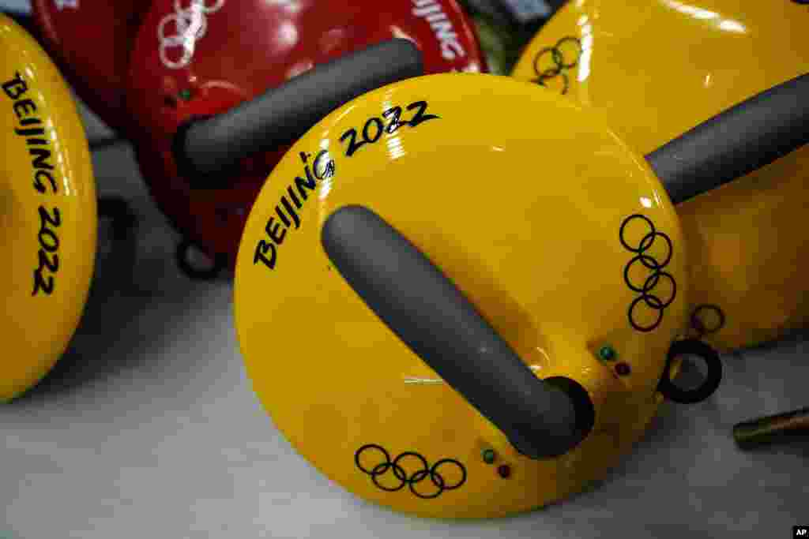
What is the true 3D distance from the black handle grip @ column 447, row 332 to pixel column 364, row 425? A rough figure will do. 4 in or so.
Could you tell me how far apart pixel column 281, row 311 and pixel column 391, row 170 really are? A rough figure will do. It comes to 4 in.
Give the depth of pixel column 500, row 290 relative to the camera. A rough figure will do. Around 23 in.
i need the depth for the black handle grip @ column 447, row 332
A rough figure will do. Close to 21 in.
I'm checking: pixel column 391, row 170 further than 40 in from the camera? No.
Report the depth value at pixel column 281, row 311. A rough figure will do. About 24 in.
distance camera pixel column 364, row 425
A rough figure will do. Depth: 23 in.
